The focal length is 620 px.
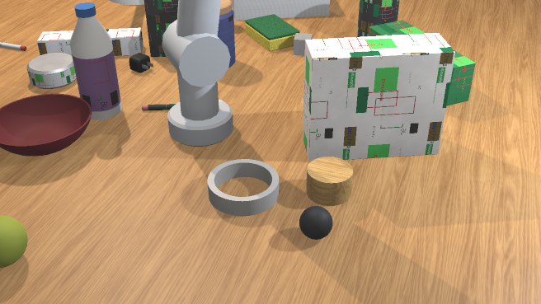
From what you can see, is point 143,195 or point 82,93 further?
point 82,93

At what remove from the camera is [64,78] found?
3.517 feet

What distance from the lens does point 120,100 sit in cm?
100.6

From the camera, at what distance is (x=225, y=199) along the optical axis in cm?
77.4

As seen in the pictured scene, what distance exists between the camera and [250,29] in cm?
124.7

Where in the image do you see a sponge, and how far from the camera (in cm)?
[271, 32], 120.3 cm

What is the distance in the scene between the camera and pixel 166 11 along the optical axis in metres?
1.130

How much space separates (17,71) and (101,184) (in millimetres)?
430

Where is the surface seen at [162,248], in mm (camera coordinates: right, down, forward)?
(-128, 115, 732)

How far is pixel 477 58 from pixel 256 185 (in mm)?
567

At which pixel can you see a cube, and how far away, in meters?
[300, 43], 1.170 meters

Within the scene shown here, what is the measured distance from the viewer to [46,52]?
46.10 inches

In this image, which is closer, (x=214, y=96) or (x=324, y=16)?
(x=214, y=96)

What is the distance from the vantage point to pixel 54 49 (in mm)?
1169

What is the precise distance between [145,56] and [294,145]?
370 millimetres

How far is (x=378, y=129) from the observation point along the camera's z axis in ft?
2.833

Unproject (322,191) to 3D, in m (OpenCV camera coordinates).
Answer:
(0.065, 0.050, 0.789)

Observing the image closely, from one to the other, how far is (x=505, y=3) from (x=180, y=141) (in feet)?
2.891

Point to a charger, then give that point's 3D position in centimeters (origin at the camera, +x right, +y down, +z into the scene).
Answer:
(140, 63), at (-23.5, -16.1, 111.2)
